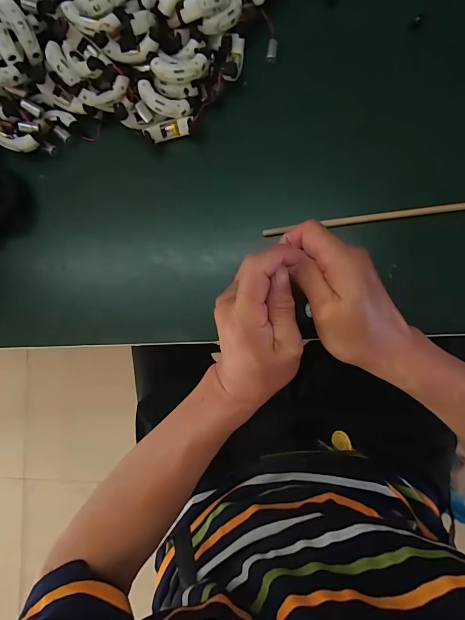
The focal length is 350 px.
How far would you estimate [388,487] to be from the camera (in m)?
0.422

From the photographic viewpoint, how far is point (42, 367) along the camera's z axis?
1.224m

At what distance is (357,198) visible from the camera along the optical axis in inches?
25.75

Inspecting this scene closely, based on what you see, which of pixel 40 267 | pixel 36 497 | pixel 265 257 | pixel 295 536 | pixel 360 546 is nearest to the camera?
pixel 265 257

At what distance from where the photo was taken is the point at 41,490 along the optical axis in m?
1.206

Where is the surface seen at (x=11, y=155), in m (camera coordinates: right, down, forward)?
(-0.234, -0.164, 0.374)

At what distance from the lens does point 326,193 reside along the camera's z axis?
0.647 metres

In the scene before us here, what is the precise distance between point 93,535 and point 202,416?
137 mm

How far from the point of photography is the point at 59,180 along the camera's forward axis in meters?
0.389

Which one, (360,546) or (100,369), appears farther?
(100,369)

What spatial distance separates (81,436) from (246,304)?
130.2 cm

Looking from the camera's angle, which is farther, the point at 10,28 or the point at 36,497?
the point at 36,497

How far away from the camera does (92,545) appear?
29.8cm

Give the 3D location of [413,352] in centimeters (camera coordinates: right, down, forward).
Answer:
(13.2, 3.1, 25.7)

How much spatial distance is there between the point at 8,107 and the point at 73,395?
1127mm

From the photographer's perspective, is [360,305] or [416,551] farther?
[416,551]

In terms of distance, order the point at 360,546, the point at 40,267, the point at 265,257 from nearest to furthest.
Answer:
the point at 265,257 < the point at 360,546 < the point at 40,267

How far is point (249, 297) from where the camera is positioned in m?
0.239

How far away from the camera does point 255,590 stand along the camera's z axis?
295 millimetres

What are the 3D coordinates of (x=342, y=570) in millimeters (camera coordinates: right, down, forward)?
(87, 204, 277)

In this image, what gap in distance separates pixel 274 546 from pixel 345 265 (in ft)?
0.872

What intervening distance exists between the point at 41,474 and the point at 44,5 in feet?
4.308

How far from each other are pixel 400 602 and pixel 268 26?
19.83 inches
